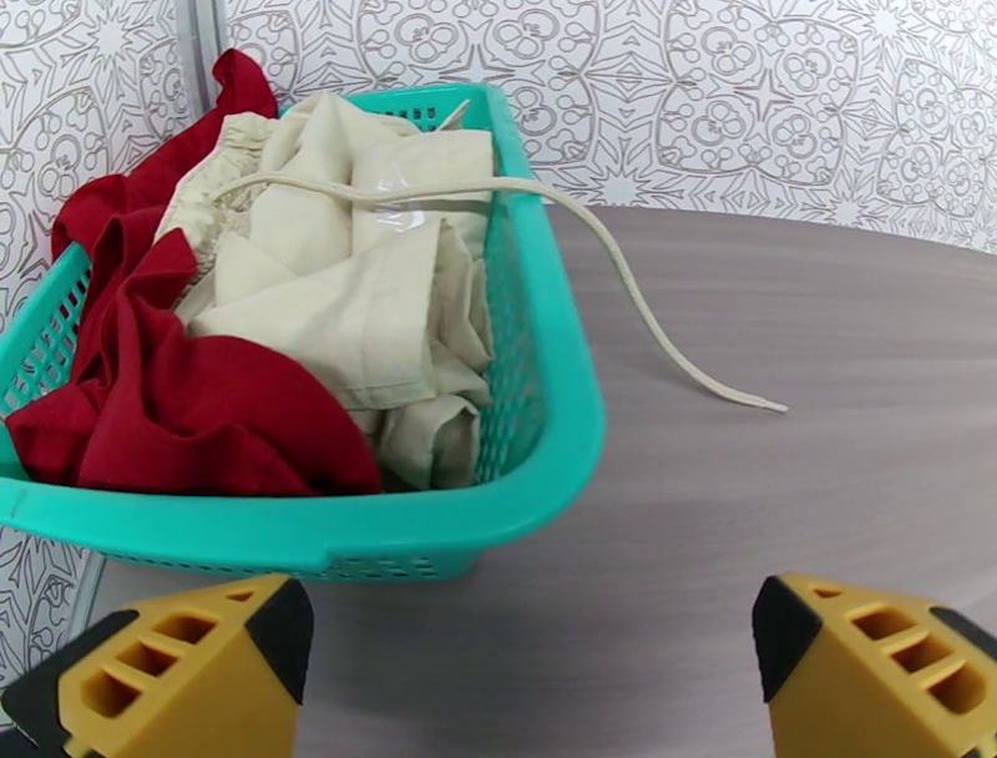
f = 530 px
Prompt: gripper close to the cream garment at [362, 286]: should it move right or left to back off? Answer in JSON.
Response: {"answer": "right"}

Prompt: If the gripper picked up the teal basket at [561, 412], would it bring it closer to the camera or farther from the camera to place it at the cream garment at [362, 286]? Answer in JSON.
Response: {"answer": "farther"}

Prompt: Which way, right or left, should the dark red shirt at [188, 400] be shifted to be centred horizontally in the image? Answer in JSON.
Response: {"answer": "right"}

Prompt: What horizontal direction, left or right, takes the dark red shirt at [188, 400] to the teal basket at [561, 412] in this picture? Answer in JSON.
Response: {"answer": "right"}

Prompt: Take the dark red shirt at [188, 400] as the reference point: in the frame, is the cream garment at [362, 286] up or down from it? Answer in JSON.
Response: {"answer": "up"}

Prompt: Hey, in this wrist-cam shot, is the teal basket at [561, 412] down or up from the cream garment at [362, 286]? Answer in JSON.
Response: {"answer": "down"}

